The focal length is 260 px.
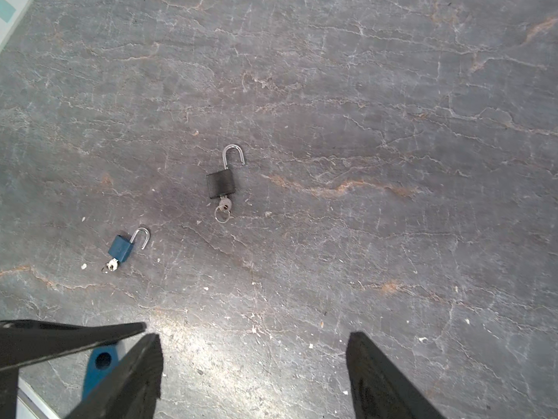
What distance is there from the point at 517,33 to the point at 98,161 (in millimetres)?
547

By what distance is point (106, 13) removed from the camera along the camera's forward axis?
384 millimetres

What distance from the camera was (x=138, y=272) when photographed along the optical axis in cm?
32.1

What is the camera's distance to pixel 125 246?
1.047 ft

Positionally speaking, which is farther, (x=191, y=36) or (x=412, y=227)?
(x=191, y=36)

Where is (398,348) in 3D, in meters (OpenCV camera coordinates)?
(0.122, 0.135, 0.289)

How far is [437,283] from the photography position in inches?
11.65

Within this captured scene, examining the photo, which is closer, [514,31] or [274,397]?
[274,397]

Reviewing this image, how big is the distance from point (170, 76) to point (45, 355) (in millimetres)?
350

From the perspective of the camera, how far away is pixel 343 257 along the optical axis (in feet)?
1.004

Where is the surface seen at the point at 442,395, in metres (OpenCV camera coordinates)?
(0.160, 0.173, 0.281)

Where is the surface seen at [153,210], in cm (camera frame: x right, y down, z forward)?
(-16.7, 0.1, 33.1)

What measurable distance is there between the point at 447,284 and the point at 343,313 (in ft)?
0.362

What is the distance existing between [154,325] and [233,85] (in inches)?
12.01

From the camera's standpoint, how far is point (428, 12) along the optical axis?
33.9cm

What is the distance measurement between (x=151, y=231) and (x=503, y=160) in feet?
1.365

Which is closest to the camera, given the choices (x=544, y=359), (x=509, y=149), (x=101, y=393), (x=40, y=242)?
(x=101, y=393)

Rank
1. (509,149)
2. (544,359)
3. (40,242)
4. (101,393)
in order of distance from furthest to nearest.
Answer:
(40,242) > (509,149) > (544,359) > (101,393)

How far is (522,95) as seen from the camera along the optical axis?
316 mm

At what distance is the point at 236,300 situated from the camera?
1.008 ft

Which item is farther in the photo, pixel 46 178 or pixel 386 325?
pixel 46 178

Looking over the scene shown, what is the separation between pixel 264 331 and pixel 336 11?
388 millimetres

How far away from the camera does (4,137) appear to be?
36.8 centimetres
